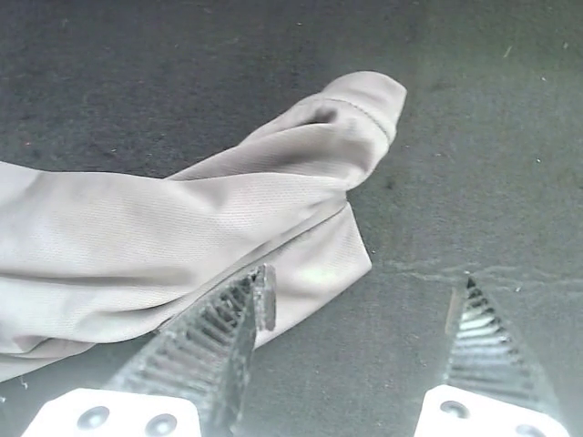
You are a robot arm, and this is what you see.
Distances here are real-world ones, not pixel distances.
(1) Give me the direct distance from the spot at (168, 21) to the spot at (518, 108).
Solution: 22.2 centimeters
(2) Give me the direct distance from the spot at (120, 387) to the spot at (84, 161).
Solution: 20.0 centimeters
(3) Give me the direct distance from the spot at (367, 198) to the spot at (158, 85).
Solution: 14.6 centimeters
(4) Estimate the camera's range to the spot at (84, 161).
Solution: 25.1 centimeters
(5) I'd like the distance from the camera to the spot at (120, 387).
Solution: 8.4 centimeters
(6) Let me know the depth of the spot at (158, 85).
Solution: 25.1 centimeters
